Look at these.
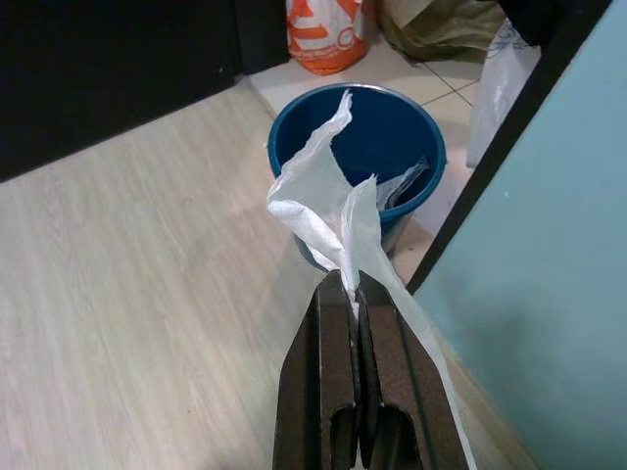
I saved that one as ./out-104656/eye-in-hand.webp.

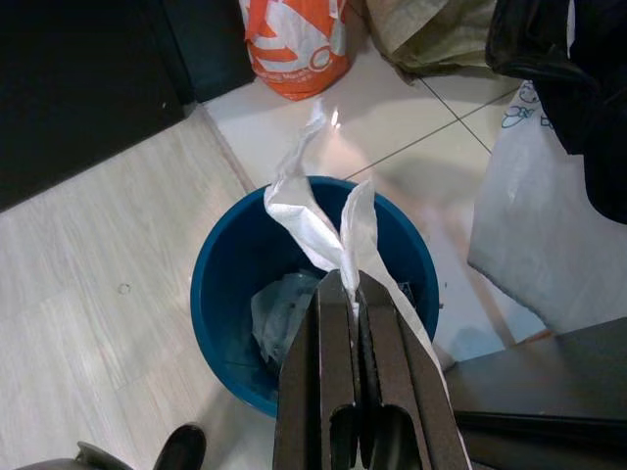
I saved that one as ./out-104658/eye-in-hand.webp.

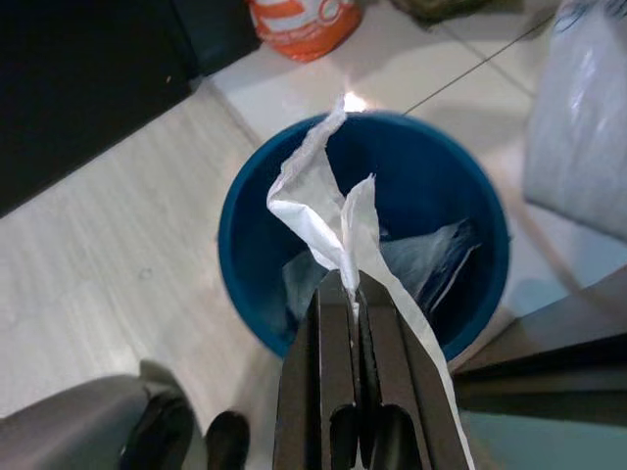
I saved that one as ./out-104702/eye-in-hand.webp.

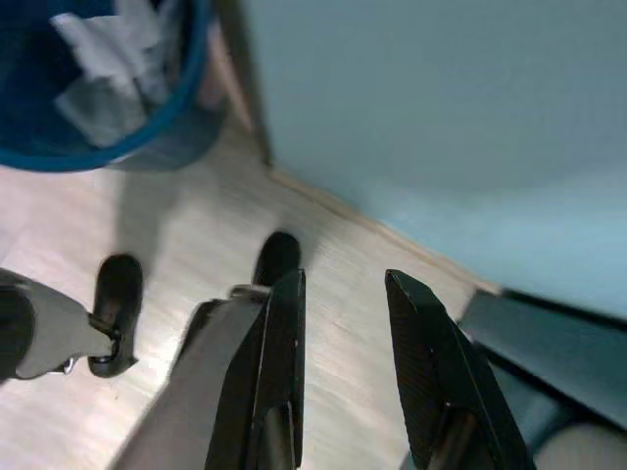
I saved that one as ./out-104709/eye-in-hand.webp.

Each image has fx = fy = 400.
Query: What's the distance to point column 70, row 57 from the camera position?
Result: Depth: 0.54 m.
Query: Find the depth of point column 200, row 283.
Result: Depth: 0.63 m.
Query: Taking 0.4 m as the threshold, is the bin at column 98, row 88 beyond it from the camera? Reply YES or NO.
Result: YES
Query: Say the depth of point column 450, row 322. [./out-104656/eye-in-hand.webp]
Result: The depth is 0.66 m.
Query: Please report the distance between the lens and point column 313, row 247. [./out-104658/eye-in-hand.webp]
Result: 0.11 m or so.
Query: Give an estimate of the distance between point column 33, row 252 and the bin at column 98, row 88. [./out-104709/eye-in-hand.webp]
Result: Roughly 0.27 m.
